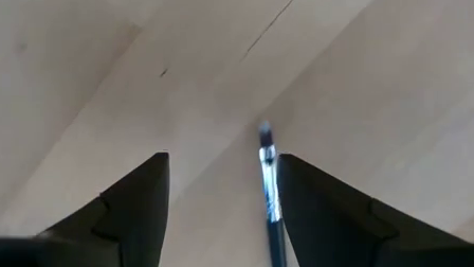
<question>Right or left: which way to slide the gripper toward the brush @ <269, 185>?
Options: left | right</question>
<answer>right</answer>
